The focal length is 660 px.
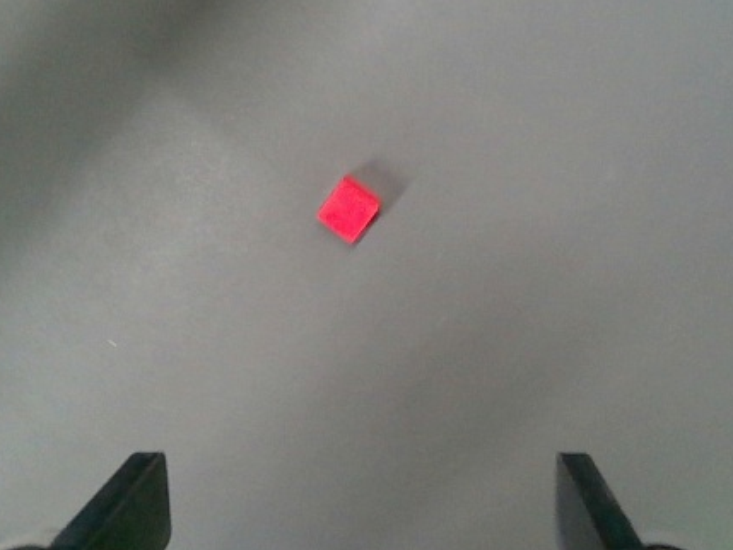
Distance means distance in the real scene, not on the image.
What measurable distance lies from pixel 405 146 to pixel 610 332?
0.782 feet

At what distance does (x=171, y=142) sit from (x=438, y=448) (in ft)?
1.162

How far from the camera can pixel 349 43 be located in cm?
50.6

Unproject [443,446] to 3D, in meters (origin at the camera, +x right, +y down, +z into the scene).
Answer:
(0.071, 0.156, 0.608)

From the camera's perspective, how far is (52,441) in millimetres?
630

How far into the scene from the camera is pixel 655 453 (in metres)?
0.596

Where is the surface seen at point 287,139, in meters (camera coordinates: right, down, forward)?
(-0.063, -0.110, 0.531)

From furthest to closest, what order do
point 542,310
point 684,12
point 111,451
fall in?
point 111,451 → point 542,310 → point 684,12

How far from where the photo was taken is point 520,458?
60.6 cm

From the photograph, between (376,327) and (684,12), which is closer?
(684,12)

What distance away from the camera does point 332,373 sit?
59.2 centimetres

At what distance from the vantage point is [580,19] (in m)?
0.488

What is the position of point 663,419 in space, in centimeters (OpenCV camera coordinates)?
(26.6, 12.9, 58.6)

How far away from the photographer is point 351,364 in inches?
23.17

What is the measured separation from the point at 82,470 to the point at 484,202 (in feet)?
1.472

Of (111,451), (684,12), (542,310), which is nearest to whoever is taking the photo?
(684,12)

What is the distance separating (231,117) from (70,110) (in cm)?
13.0

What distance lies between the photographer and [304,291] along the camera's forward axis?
570mm

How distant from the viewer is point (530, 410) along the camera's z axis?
0.591 metres

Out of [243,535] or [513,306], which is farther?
[243,535]

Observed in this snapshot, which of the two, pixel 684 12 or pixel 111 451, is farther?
pixel 111 451

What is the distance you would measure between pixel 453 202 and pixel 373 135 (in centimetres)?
8.5

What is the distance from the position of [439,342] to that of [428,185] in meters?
0.139
